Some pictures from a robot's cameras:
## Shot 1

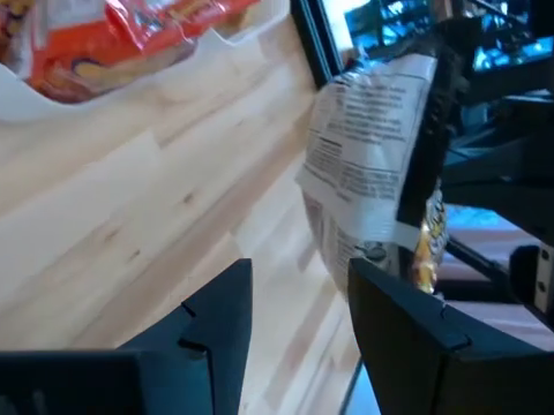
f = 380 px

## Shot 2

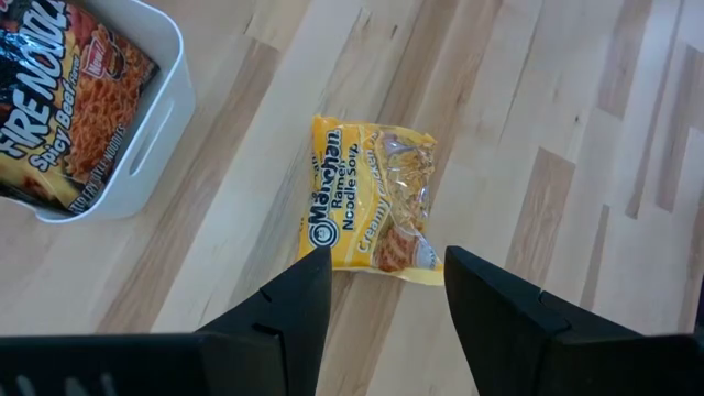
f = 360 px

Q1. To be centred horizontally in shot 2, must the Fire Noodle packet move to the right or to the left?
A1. right

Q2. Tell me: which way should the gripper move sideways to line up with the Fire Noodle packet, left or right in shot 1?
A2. right

